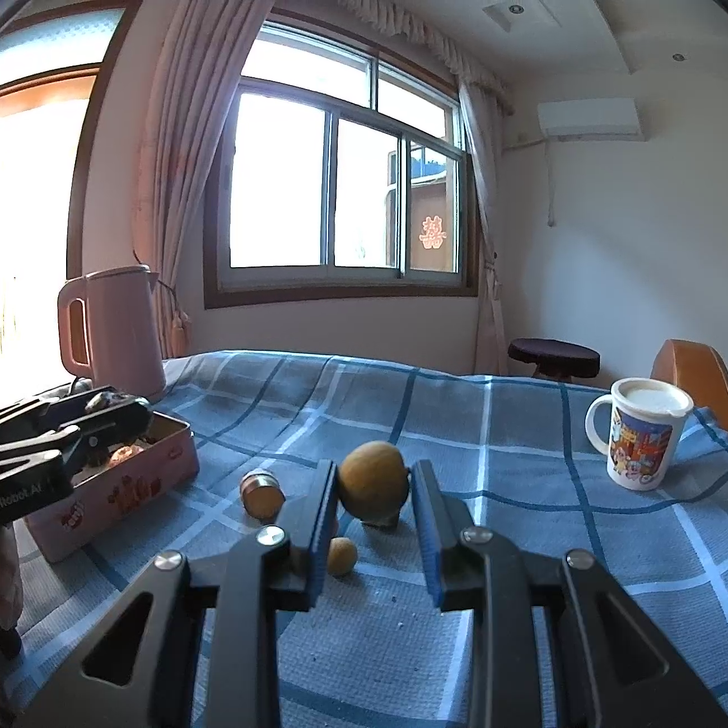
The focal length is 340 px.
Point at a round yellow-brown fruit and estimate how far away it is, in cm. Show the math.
Pixel: (373, 484)
Edges: (372, 441), (374, 521)
Span in pixels = √((374 − 372)² + (521 − 441)²) = 80 px
True span ≈ 2.7 cm
Distance = focal length × true span / span in pixels = 340 × 2.7 / 80 = 11.5 cm
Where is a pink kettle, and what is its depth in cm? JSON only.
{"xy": [121, 347], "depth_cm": 43.6}
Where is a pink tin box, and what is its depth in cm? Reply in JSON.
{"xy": [115, 491], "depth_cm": 21.8}
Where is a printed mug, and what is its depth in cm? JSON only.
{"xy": [650, 410], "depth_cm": 23.7}
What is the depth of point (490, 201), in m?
2.075
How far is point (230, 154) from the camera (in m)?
1.067
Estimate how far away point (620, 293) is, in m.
1.822
